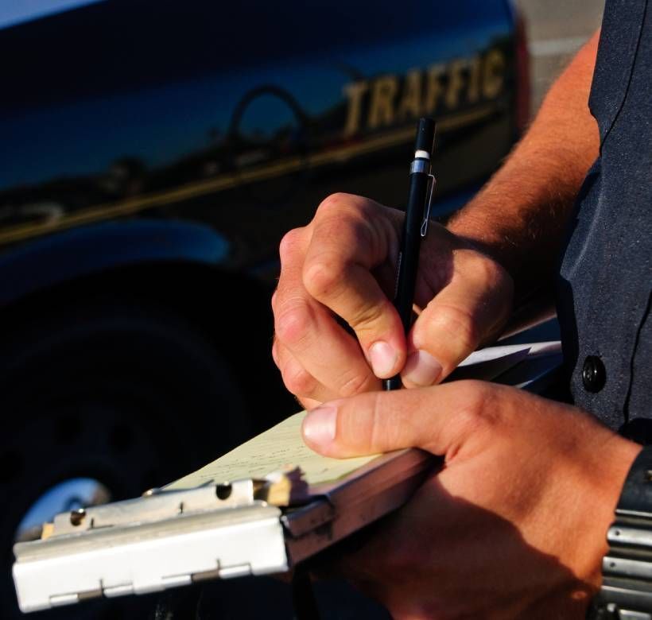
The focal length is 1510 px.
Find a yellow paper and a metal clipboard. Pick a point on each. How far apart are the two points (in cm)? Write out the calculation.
Yellow paper: at (273, 459), depth: about 63.2 cm
Metal clipboard: at (223, 526), depth: about 52.3 cm
Difference in the image plane: about 1.8 cm
Depth difference = 63.2 - 52.3 = 10.9 cm
Distance = sqrt(difference in the image plane^2 + depth difference^2) = sqrt(1.8^2 + 10.9^2) = 11.0 cm
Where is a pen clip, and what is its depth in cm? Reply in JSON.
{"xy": [428, 205], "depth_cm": 70.7}
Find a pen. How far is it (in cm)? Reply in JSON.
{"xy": [413, 230], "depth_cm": 69.8}
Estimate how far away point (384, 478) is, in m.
0.57
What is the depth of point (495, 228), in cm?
81.2
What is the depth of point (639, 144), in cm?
66.8
